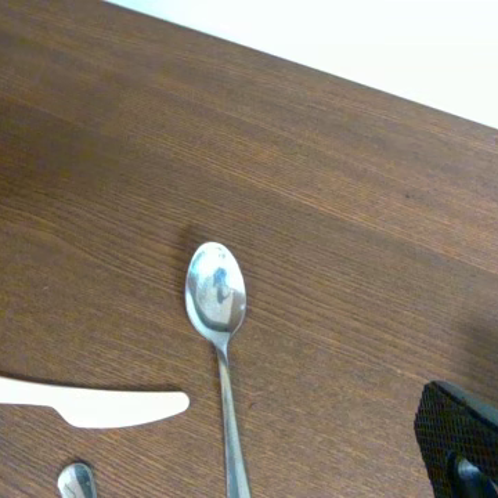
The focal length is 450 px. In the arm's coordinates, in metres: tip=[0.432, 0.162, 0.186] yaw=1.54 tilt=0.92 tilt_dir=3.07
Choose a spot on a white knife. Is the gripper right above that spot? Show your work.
White knife: at (94, 408)
Going straight down, the gripper lands at: (188, 452)
Gap right in the picture ≈ -0.059 m
Gap up in the picture ≈ 0.023 m
Picture right, in the arm's axes = (cos(yaw), sin(yaw)) = (cos(1.54), sin(1.54)) = (0.031, 1.000)
Picture up, in the arm's axes = (-sin(yaw), cos(yaw)) = (-1.000, 0.031)
Move = gap right × picture right + gap up × picture up = -0.059 × (0.031, 1.000) + 0.023 × (-1.000, 0.031) = (-0.025, -0.058) m
Target = tip + move = (0.432, 0.162) + (-0.025, -0.058) = (0.407, 0.104) m
Length of the move = √((-0.025)² + (-0.058)²) = 0.063 m
Lined up (within 0.02 m)? 0.063 ≥ 0.02, so no
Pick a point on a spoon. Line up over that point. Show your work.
Spoon: at (215, 281)
Going straight down, the gripper lands at: (188, 452)
Gap right in the picture ≈ 0.014 m
Gap up in the picture ≈ 0.101 m
Picture right, in the arm's axes = (cos(yaw), sin(yaw)) = (cos(1.54), sin(1.54)) = (0.031, 1.000)
Picture up, in the arm's axes = (-sin(yaw), cos(yaw)) = (-1.000, 0.031)
Move = gap right × picture right + gap up × picture up = 0.014 × (0.031, 1.000) + 0.101 × (-1.000, 0.031) = (-0.101, 0.017) m
Target = tip + move = (0.432, 0.162) + (-0.101, 0.017) = (0.331, 0.179) m
Length of the move = √((-0.101)² + 0.017²) = 0.102 m
Lined up before moving (within 0.02 m)? 0.102 ≥ 0.02, so no
